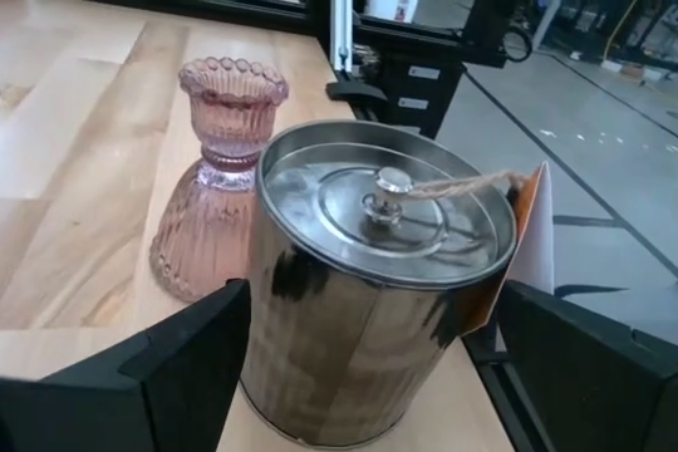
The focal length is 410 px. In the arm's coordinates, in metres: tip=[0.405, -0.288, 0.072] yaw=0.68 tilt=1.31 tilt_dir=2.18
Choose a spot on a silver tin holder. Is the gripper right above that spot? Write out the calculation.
Silver tin holder: pixel (376, 276)
Where the gripper would land: (378, 301)
Error right in the image ≈ -0.005 m
Error up in the image ≈ -0.006 m (as if seen from straight overhead; perspective puts the point's pixel above the landing spot)
Image right, in the arm's axes = (cos(yaw), sin(yaw)) = (cos(0.68), sin(0.68)) = (0.778, 0.629)
Image up, in the arm's axes = (-sin(yaw), cos(yaw)) = (-0.629, 0.778)
Move = error right × image right + error up × image up = -0.005 × (0.778, 0.629) + (-0.006) × (-0.629, 0.778) = (0.000, -0.008) m
Target = tip + move = (0.405, -0.288) + (0.000, -0.008) = (0.405, -0.296) m
Length of the move = √(0.000² + (-0.008)²) = 0.008 m
Lined up (within 0.02 m)? 0.008 < 0.02, so yes
